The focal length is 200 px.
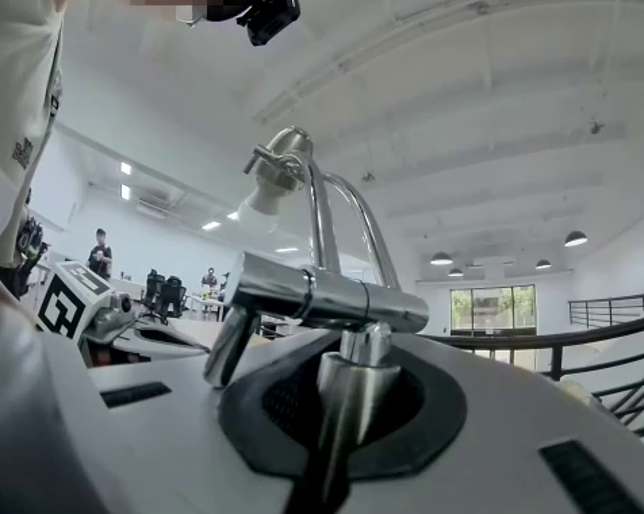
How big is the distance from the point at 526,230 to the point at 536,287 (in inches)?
89.94

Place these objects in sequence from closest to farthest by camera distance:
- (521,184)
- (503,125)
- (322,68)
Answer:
1. (322,68)
2. (503,125)
3. (521,184)

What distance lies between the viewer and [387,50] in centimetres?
130.5

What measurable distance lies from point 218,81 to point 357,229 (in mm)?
3806

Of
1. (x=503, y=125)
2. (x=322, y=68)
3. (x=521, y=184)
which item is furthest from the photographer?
(x=521, y=184)

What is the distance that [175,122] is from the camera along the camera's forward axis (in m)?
2.147

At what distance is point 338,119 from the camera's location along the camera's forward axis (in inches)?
101.37

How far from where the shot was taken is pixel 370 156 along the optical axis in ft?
10.547

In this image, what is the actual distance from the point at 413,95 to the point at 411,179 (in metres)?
2.035

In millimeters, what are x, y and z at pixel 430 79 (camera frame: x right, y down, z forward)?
(1268, -2117, 1667)

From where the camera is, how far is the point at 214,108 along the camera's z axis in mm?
2270

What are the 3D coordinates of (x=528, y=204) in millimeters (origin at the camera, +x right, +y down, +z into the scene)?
(5032, -1110, 3416)

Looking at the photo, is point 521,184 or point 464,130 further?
point 521,184

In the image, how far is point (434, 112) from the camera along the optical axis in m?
2.042

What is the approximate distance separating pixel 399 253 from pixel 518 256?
4.245 meters

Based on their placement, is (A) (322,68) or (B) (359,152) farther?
(B) (359,152)

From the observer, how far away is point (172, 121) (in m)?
2.124

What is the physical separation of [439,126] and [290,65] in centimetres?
232.3

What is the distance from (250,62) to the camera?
5.448ft

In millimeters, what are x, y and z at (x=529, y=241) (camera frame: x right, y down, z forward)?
(6563, -251, 4582)

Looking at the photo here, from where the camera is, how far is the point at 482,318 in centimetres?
617.7

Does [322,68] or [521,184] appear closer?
[322,68]

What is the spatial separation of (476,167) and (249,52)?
13.602 ft
